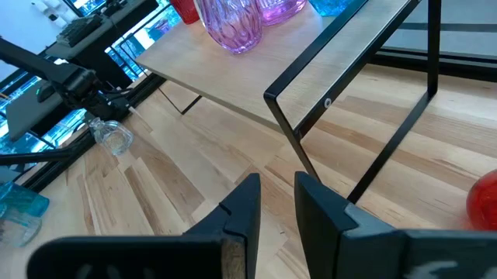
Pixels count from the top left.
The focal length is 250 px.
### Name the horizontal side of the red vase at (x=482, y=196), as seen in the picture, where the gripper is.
left

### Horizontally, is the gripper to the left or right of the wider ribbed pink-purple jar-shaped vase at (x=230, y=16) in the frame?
right

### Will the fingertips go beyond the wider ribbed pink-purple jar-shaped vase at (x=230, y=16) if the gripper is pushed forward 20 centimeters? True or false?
true

